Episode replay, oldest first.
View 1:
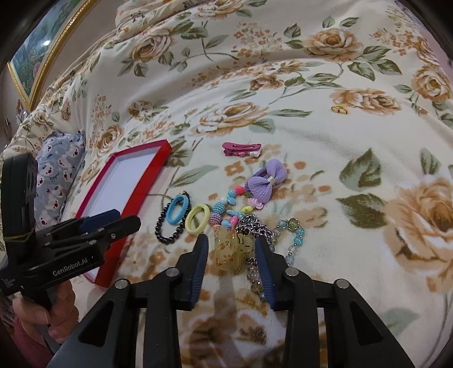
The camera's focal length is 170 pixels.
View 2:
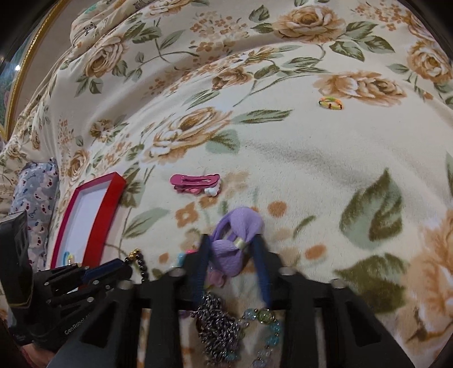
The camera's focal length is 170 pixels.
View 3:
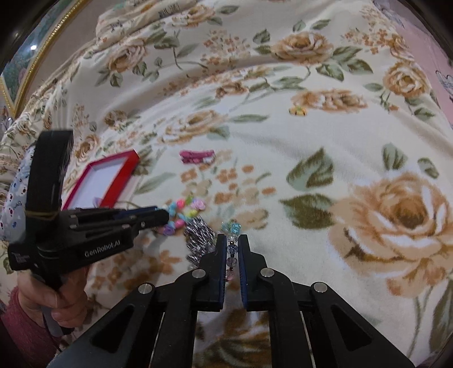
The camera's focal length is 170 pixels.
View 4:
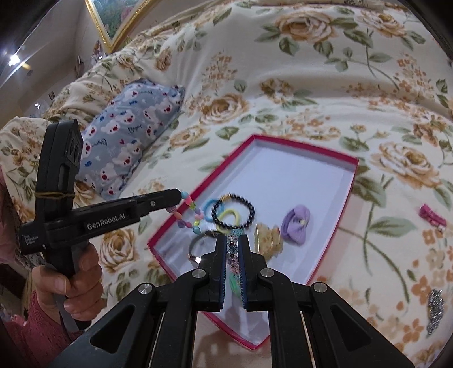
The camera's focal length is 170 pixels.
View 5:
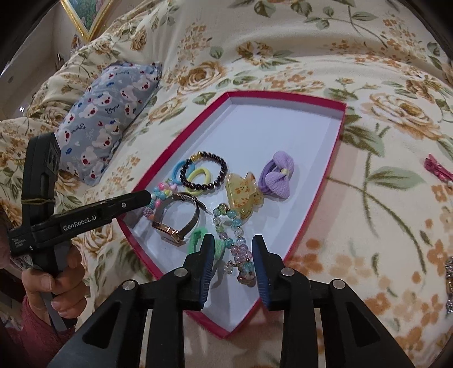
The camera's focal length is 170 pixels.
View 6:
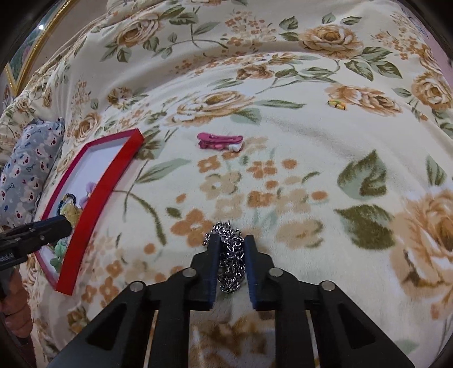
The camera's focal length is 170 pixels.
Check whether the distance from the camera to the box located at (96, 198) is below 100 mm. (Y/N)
N.
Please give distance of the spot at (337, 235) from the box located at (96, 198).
272 mm.
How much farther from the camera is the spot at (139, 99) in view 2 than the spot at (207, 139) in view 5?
131 mm.
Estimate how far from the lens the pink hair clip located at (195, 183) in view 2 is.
169 mm.
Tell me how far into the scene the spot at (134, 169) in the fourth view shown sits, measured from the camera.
574 mm.
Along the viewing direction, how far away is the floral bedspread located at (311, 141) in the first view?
202 mm.
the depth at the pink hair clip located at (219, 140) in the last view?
196 mm.
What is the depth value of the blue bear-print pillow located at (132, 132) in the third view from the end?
531 mm.
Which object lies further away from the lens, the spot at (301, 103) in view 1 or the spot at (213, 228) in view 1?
The spot at (301, 103) in view 1.
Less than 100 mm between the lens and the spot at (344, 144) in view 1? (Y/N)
N.
